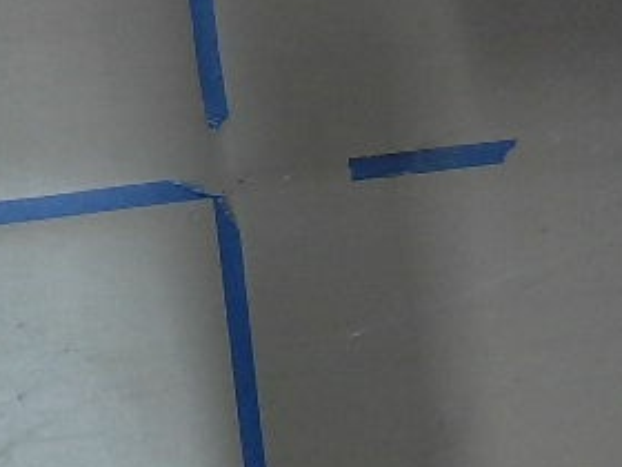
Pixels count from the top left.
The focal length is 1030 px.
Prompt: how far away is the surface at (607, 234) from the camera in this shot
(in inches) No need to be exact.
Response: 18

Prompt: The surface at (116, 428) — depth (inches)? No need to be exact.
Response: 18

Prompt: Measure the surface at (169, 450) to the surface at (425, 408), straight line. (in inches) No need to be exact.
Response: 5

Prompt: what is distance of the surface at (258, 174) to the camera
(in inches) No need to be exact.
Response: 17

